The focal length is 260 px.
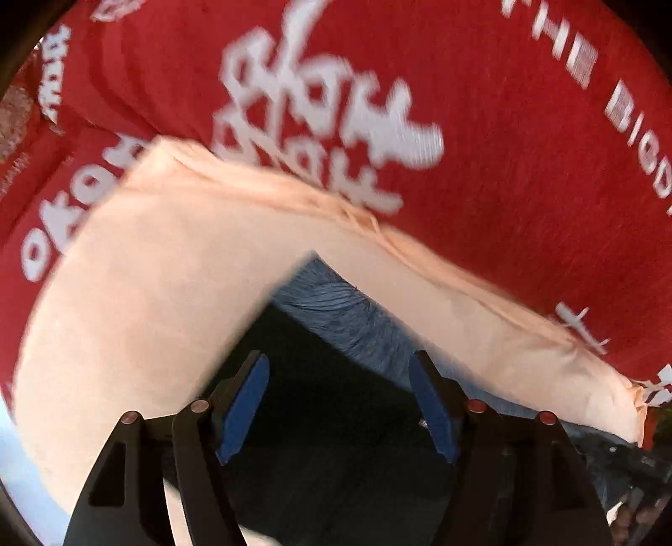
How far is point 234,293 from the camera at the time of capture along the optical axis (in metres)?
0.19

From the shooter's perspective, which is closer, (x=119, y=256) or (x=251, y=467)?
(x=251, y=467)

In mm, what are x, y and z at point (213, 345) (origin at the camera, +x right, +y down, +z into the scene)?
(-92, 45, 171)

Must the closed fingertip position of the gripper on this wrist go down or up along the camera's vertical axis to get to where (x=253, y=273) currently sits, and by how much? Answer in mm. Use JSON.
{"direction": "up", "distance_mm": 44}

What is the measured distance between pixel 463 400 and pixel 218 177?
0.869ft

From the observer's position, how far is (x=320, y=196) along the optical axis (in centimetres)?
24.1

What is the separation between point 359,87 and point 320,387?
0.21m

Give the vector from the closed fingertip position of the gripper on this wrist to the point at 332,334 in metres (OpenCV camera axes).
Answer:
(-0.004, 0.001, 0.054)

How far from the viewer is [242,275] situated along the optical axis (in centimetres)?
19.6

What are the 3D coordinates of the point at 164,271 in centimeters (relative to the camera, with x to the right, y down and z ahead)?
(-14.6, -1.1, 18.2)

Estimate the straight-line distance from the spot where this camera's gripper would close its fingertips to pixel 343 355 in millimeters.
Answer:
53

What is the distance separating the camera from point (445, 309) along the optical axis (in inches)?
8.92

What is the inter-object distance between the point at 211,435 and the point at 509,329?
0.28m

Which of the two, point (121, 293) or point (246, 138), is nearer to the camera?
point (121, 293)

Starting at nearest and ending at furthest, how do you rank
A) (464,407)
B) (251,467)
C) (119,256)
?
1. (464,407)
2. (251,467)
3. (119,256)

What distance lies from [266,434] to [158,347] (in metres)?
0.10

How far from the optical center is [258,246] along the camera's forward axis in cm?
20.9

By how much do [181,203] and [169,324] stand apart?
0.12m

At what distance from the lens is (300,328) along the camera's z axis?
18.0cm

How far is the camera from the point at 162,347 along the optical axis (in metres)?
0.16

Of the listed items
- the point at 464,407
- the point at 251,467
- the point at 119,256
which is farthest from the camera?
the point at 119,256

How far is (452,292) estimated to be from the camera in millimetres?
236

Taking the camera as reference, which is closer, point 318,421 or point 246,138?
point 318,421

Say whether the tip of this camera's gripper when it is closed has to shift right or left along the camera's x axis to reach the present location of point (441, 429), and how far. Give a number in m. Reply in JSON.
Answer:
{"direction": "right", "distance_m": 0.036}

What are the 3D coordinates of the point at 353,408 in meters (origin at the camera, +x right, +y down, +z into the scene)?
(0.011, 0.087, 0.167)

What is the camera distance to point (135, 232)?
18.6 centimetres

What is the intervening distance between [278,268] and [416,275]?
0.408 ft
